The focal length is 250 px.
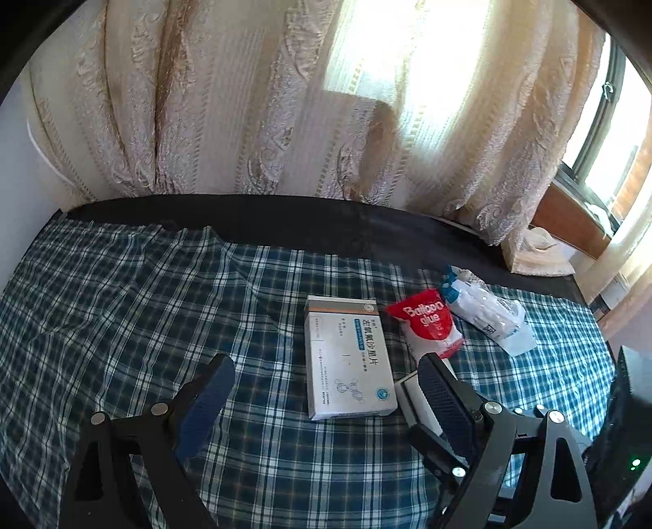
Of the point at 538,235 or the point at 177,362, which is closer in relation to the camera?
the point at 177,362

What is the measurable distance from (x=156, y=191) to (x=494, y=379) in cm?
50.3

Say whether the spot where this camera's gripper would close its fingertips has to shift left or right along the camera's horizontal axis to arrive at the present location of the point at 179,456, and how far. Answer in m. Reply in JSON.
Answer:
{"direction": "left", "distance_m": 0.042}

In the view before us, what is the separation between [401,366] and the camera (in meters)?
0.21

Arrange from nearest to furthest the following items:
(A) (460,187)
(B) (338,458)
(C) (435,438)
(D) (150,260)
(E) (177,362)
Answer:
1. (C) (435,438)
2. (B) (338,458)
3. (E) (177,362)
4. (D) (150,260)
5. (A) (460,187)

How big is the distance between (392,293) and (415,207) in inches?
6.44

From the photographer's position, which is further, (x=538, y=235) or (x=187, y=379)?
(x=538, y=235)

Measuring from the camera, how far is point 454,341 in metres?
0.21

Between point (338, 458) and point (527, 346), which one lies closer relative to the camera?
point (338, 458)

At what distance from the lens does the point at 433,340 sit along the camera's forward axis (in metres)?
0.20

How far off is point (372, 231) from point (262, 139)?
181 millimetres

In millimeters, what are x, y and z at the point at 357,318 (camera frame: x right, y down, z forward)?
(26, 27, 212)

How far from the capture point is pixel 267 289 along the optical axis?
0.787 feet

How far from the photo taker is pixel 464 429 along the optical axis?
2.51 inches

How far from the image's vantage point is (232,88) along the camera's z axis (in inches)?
7.40

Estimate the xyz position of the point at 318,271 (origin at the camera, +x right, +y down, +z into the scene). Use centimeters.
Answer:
(-0.9, -1.5, 26.7)

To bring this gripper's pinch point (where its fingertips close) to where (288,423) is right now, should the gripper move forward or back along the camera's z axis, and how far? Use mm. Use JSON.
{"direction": "forward", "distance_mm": 34}

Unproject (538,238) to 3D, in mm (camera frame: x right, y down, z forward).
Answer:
(387, -88, 334)

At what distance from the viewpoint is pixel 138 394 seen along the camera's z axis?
147 mm

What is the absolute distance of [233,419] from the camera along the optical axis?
0.516ft

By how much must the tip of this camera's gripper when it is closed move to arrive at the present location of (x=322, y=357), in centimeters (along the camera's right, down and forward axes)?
(-0.3, 1.8, 5.1)

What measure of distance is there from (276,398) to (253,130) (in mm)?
272

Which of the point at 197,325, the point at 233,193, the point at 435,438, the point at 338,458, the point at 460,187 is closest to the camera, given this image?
the point at 435,438

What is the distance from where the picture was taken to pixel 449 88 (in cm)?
16.8

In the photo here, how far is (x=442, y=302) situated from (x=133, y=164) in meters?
0.42

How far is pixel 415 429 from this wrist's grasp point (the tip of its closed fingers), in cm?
8.2

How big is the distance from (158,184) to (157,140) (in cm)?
7.0
